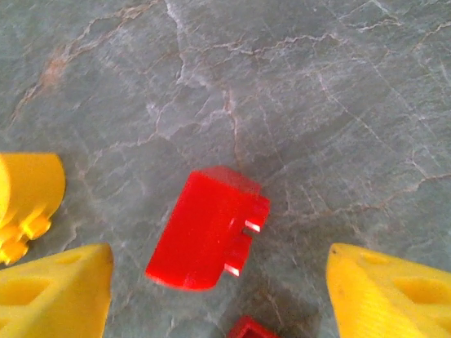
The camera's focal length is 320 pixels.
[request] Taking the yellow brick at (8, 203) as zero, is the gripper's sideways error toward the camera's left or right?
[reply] right
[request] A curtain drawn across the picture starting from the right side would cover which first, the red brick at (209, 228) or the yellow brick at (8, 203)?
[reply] the red brick
